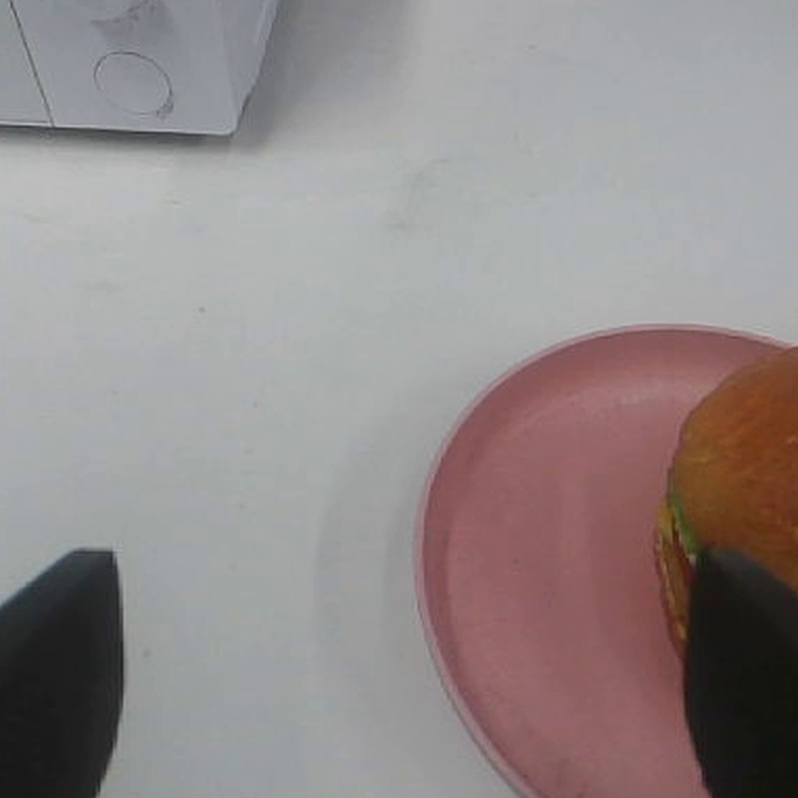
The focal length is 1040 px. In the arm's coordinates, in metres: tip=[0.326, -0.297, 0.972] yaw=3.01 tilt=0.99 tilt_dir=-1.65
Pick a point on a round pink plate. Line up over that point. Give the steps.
Round pink plate: at (544, 581)
Spot straight below the gripper: below the picture
Error right in the picture: about 0.039 m
Error up in the picture: about 0.105 m
Picture right, in the arm's axes = (cos(yaw), sin(yaw)) = (cos(3.01), sin(3.01)) = (-0.991, 0.131)
Picture up, in the arm's axes = (-sin(yaw), cos(yaw)) = (-0.131, -0.991)
Move = error right * picture right + error up * picture up = 0.039 * (-0.991, 0.131) + 0.105 * (-0.131, -0.991) = (-0.052, -0.099) m
New position = tip + move = (0.326, -0.297) + (-0.052, -0.099) = (0.274, -0.396) m
Distance to move = sqrt((-0.052)^2 + (-0.099)^2) = 0.112 m
Already lined up (within 0.02 m)? 0.112 >= 0.02, so no
